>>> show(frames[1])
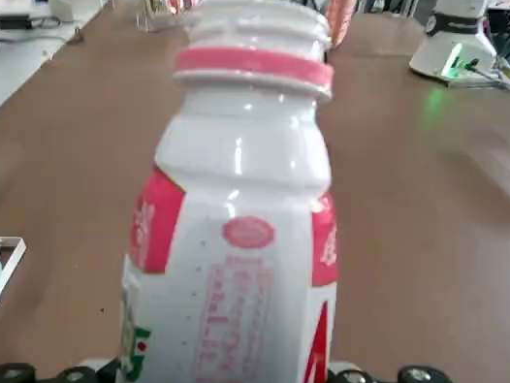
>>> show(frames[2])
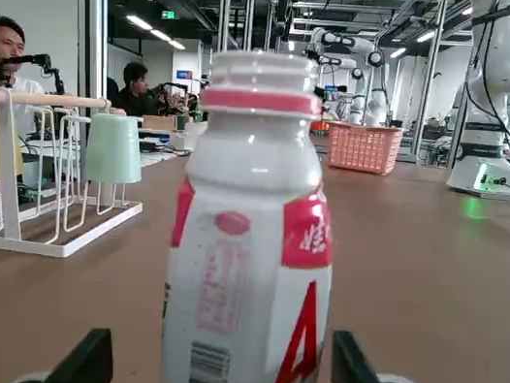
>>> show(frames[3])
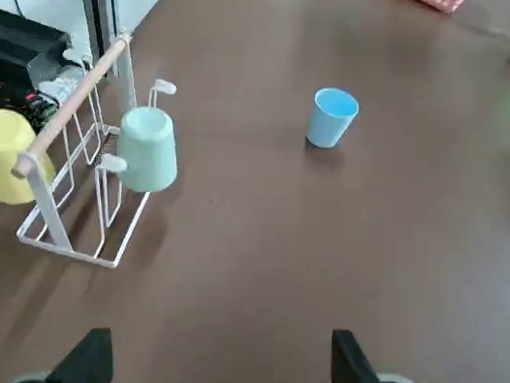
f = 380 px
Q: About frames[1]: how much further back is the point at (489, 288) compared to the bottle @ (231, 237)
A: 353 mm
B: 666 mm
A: A
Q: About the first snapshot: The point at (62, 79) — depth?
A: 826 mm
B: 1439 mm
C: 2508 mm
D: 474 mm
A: A
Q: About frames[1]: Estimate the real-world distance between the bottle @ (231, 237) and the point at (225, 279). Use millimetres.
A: 10 mm
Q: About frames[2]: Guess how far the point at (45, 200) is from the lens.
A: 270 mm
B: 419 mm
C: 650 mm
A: C
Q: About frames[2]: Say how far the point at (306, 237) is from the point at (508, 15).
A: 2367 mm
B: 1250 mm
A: B
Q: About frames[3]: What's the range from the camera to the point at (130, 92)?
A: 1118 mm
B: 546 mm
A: B
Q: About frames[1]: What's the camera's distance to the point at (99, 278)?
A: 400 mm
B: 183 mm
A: A
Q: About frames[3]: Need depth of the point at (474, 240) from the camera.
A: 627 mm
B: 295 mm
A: A
